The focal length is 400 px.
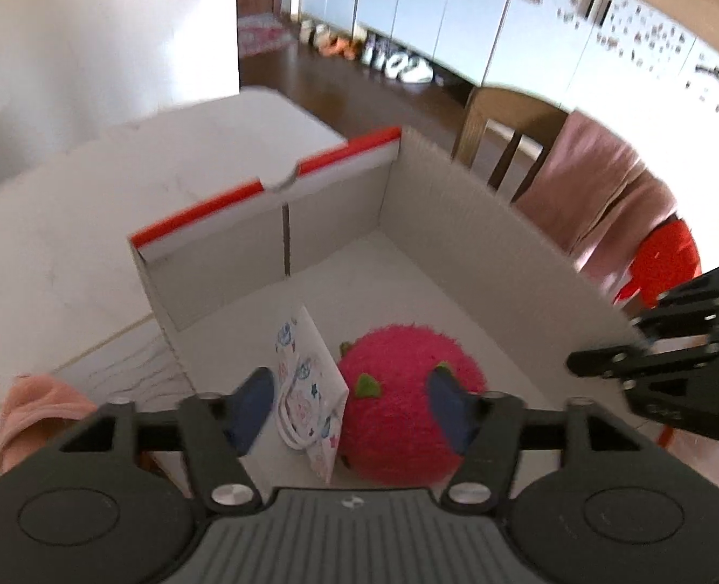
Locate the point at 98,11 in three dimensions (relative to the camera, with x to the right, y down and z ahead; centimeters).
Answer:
(-68.1, -73.0, 69.2)

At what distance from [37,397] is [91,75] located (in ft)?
3.467

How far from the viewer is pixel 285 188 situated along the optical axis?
251mm

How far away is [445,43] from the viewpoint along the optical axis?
5.968 feet

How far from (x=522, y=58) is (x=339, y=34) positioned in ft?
4.330

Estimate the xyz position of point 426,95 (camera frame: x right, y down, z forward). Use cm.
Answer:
(37.8, -109.7, 205.1)

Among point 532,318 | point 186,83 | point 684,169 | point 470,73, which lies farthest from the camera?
point 470,73

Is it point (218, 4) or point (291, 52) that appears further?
point (291, 52)

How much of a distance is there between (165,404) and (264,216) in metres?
0.151

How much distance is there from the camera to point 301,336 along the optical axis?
0.245 meters

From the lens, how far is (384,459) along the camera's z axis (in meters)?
0.208

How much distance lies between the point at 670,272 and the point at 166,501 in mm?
581

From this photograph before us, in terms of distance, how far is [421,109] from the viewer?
195.2 cm

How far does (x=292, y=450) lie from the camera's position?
0.247 meters

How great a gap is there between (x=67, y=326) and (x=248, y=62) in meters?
2.324

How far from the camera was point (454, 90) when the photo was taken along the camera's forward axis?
6.739ft

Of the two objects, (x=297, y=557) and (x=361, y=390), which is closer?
(x=297, y=557)

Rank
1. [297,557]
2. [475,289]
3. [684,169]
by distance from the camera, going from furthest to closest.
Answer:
[684,169], [475,289], [297,557]

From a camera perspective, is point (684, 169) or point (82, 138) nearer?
point (82, 138)

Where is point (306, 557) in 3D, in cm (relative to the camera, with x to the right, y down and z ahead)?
(-0.7, 3.7, 4.6)

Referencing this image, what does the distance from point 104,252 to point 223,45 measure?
3.469ft

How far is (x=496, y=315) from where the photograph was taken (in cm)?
29.8

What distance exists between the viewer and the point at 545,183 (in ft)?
1.861
